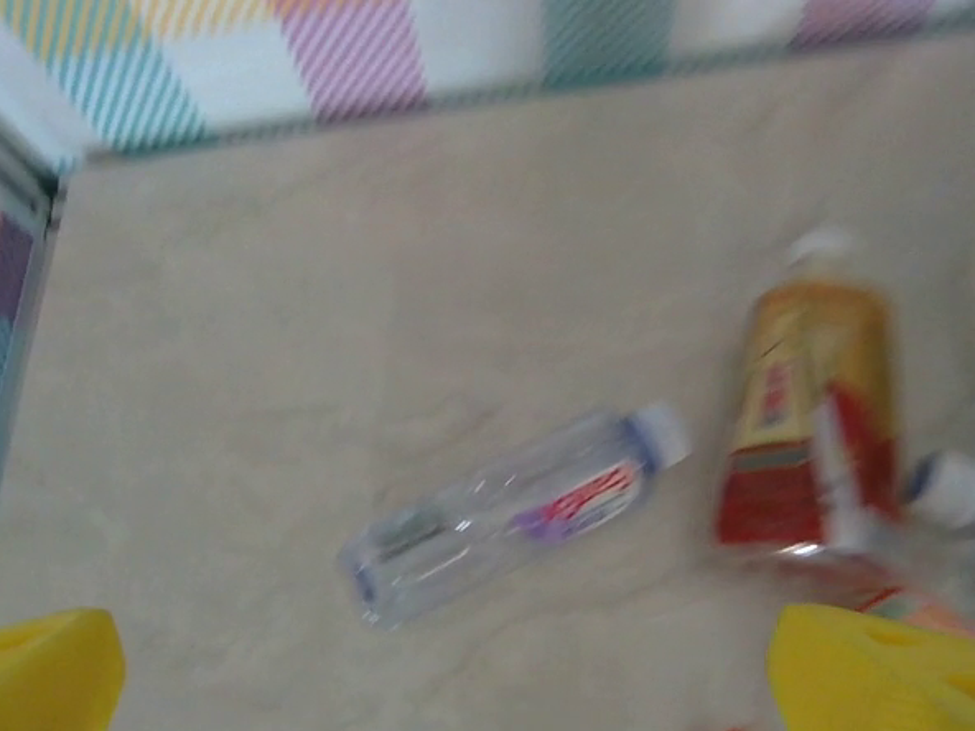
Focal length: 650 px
Query: How much lateral travel brings the tool tip in line with the white cap at [657, 420] in centimetres?
Result: The left/right displacement of the white cap at [657, 420] relative to the tool tip is 11.9 centimetres to the right.
Query: Estimate how much forward motion is left before the fingertips draw level with the white cap at [657, 420]. Answer in centimetres.
Result: To be level with the white cap at [657, 420], the gripper must still advance 24.0 centimetres.
